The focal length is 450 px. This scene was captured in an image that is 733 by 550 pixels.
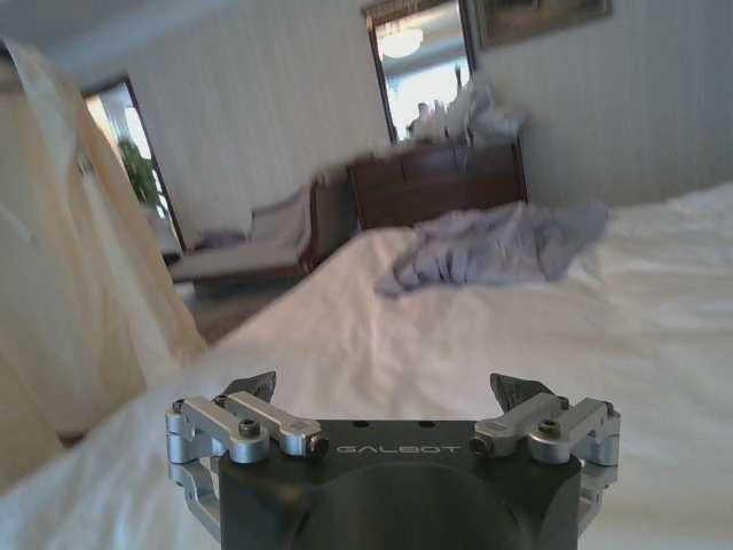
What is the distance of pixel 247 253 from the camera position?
3.467 m

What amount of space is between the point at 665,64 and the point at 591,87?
40.9 centimetres

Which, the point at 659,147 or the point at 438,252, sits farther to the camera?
the point at 659,147

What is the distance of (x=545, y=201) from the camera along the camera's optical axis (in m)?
3.192

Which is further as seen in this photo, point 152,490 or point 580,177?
point 580,177

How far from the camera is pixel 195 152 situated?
4.115 meters

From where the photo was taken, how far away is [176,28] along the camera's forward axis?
12.302ft

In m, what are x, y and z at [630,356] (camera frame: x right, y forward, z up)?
(0.346, 0.572, -0.102)

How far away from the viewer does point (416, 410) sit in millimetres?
574

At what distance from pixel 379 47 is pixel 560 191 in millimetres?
1651

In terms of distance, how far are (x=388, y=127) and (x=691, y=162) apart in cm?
200.5

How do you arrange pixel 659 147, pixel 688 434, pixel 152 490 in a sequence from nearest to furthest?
pixel 688 434
pixel 152 490
pixel 659 147

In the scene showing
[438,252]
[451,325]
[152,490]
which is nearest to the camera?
[152,490]

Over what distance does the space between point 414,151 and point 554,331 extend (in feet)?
7.986

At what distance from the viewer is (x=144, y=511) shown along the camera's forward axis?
515mm

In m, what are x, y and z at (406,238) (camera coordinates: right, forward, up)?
(0.149, 1.501, 0.130)

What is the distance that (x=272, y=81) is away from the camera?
11.884 ft

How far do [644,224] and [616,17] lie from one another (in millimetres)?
2270

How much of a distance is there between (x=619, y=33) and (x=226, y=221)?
3.388m

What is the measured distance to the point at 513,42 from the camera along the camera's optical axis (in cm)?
294.0

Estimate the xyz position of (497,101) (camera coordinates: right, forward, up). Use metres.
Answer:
(0.943, 3.095, 1.223)

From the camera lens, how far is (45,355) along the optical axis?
78.1cm
